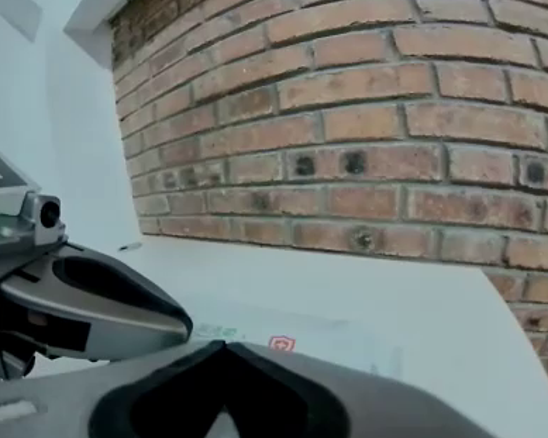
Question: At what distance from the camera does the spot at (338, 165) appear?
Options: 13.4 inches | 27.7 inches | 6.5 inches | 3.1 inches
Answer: 13.4 inches

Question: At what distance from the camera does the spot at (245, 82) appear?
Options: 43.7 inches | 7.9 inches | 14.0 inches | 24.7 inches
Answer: 14.0 inches

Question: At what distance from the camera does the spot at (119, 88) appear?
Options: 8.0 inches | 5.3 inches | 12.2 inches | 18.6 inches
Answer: 18.6 inches

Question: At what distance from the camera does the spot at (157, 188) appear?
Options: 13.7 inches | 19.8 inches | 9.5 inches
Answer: 19.8 inches

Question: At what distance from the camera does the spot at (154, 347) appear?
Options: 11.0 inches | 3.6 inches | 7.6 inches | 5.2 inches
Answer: 3.6 inches

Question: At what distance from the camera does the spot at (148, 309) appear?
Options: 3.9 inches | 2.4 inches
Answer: 3.9 inches

